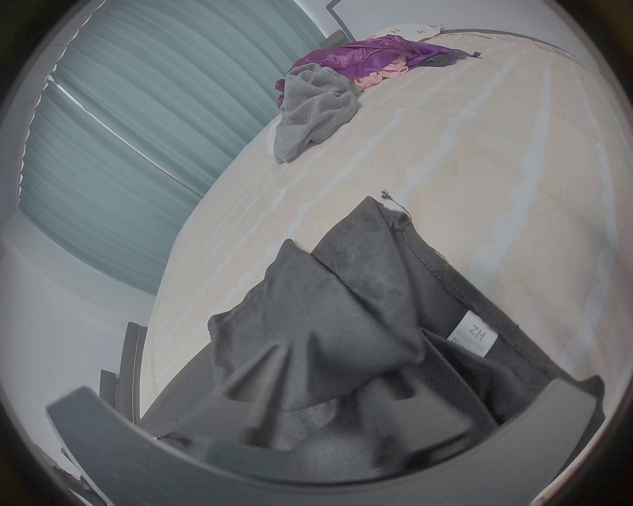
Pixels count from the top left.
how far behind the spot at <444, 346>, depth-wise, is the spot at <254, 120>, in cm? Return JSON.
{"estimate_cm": 102.7}
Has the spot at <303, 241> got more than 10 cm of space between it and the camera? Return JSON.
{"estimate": true}
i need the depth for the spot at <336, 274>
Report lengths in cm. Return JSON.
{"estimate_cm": 12.9}
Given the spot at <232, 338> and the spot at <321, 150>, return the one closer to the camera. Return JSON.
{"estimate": "spot at <232, 338>"}
